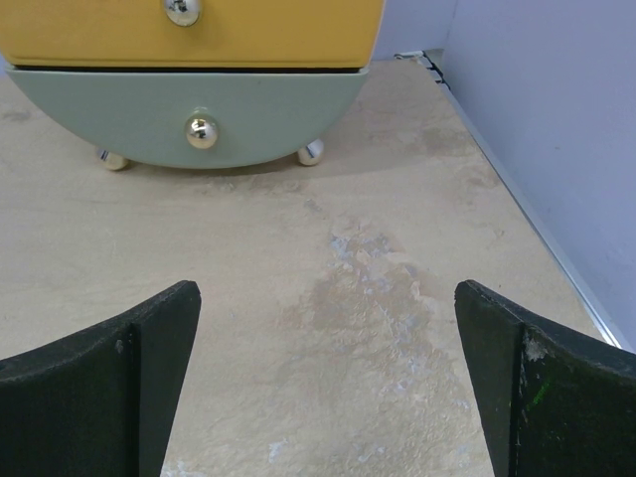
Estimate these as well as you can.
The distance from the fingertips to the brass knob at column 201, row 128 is 7.0in.
